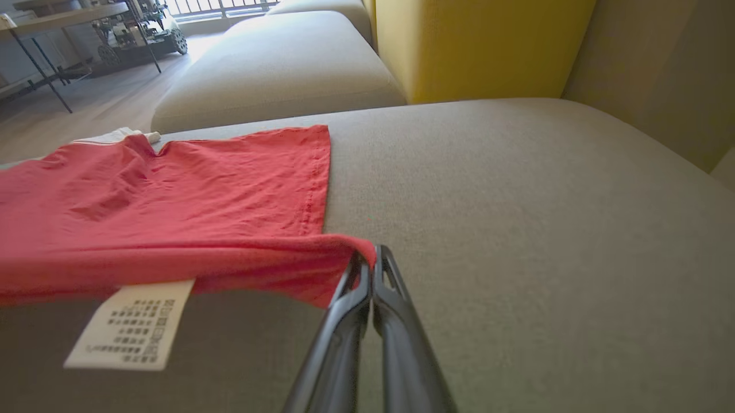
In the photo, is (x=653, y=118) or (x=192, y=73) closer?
(x=653, y=118)

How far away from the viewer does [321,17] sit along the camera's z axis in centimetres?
118.2

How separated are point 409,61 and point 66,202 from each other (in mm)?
595

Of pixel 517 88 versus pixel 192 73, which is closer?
pixel 517 88

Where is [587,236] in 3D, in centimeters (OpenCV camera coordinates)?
(16.8, 2.2, 21.7)

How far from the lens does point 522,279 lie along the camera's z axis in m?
0.195

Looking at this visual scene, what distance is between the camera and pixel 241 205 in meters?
0.243

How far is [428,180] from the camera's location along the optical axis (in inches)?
10.72

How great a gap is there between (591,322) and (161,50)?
3.237 m

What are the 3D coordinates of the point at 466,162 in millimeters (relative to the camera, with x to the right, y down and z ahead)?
(99, -45, 290)

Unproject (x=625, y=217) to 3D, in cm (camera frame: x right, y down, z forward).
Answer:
(20.9, 0.9, 22.9)

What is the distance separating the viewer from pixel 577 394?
5.92 inches

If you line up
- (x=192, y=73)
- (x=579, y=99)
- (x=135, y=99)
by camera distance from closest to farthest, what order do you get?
(x=579, y=99) → (x=192, y=73) → (x=135, y=99)

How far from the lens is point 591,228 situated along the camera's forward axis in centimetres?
22.3

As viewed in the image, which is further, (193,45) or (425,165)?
(193,45)

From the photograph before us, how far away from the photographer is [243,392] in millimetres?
159

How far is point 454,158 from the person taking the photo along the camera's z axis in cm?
29.6

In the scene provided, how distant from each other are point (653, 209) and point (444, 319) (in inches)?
8.38

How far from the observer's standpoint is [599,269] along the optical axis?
0.197 metres

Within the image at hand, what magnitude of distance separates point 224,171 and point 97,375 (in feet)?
0.608

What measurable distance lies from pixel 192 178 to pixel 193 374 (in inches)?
7.33

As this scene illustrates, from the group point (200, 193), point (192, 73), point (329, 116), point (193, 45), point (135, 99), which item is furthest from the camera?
point (193, 45)

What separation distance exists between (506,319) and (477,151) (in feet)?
0.601
